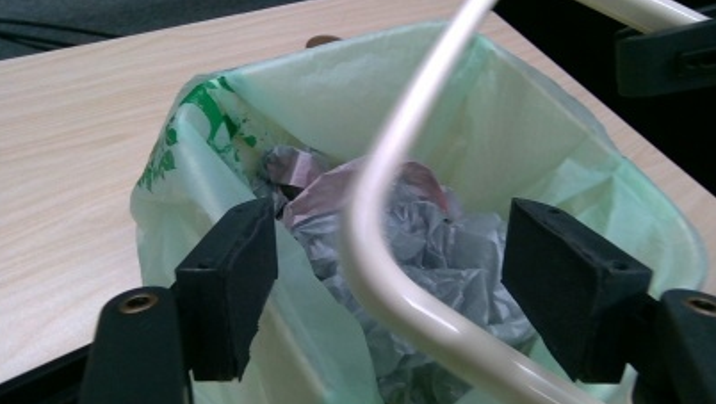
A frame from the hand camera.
pixel of the pale green bag: (535,127)
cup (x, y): Not found.
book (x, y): Book not found.
